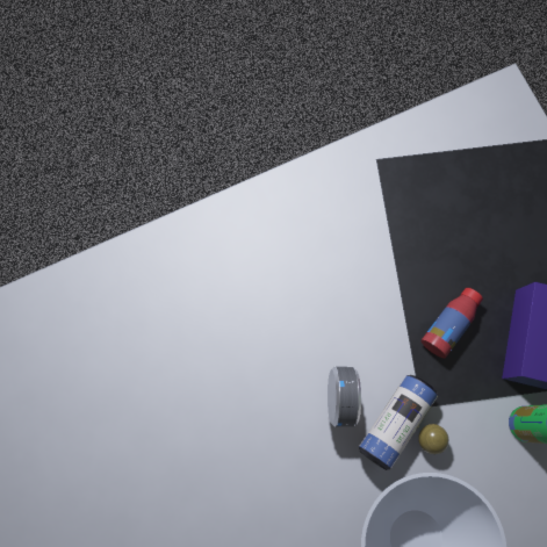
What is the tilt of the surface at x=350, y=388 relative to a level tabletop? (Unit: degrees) 14
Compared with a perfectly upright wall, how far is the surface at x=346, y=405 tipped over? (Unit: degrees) 70
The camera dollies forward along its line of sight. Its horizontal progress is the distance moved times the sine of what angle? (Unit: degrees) 13
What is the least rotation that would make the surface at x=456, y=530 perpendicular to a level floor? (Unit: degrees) 40
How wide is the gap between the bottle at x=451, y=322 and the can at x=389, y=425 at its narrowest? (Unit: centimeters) 5.2
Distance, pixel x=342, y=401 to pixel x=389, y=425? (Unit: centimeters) 8.6
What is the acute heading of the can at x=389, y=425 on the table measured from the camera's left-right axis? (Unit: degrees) 55
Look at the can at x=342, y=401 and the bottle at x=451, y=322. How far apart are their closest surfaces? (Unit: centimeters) 11.5
